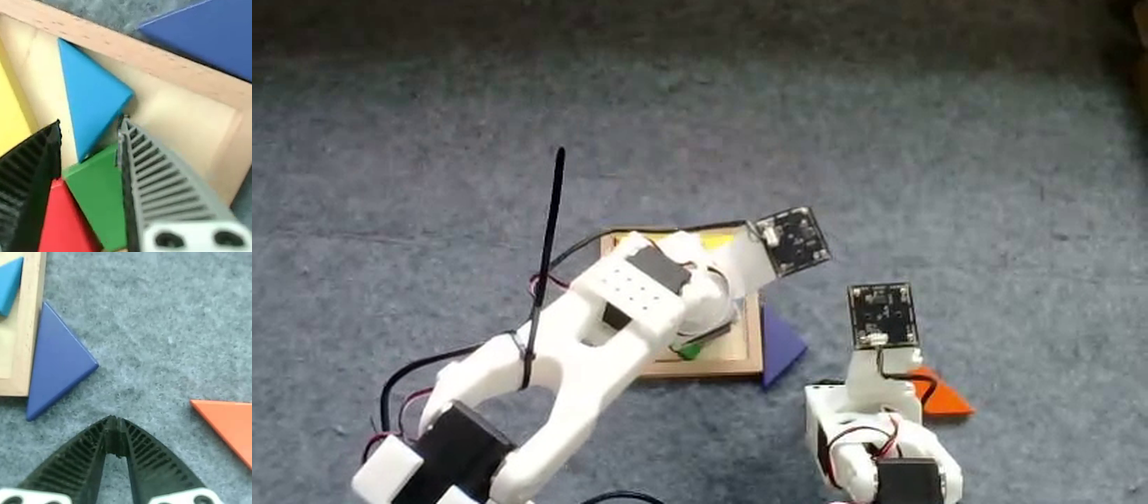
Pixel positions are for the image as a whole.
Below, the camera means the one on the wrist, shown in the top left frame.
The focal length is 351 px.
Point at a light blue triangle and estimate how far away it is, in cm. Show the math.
Location: (88, 92)
Opposite edges: (68, 101), (131, 90)
Size in pixels = sqrt((131 - 68)^2 + (101 - 90)^2) = 64 px
Actual size ≈ 2.3 cm
Distance = focal length * actual size / size in pixels = 351 * 2.3 / 64 = 12.6 cm
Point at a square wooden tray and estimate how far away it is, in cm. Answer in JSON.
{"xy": [182, 69], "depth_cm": 12.1}
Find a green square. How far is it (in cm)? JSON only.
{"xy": [100, 193], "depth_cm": 13.2}
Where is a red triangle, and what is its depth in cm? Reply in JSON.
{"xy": [66, 229], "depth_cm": 13.7}
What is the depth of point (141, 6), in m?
0.13
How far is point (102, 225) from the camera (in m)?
0.13
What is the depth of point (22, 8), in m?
0.13
